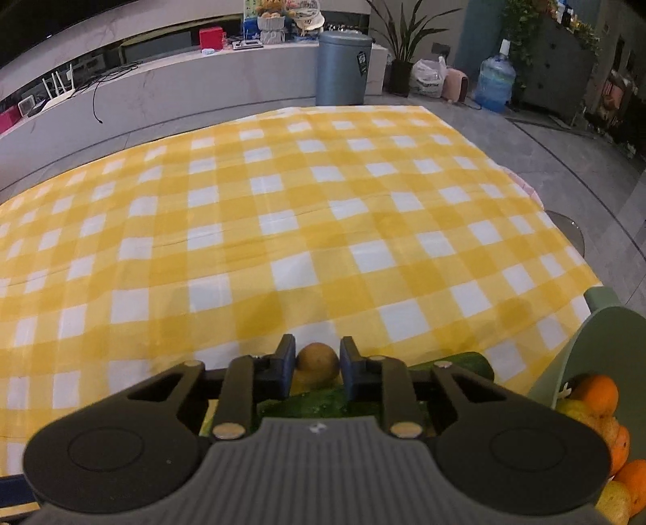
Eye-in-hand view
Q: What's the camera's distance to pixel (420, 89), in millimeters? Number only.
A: 1566
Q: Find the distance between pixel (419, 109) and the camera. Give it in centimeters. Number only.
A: 43.3
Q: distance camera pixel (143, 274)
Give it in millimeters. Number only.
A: 204
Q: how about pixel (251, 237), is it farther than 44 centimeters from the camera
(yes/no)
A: no
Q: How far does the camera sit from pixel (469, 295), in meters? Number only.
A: 0.210
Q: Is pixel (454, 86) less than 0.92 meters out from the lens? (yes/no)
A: no
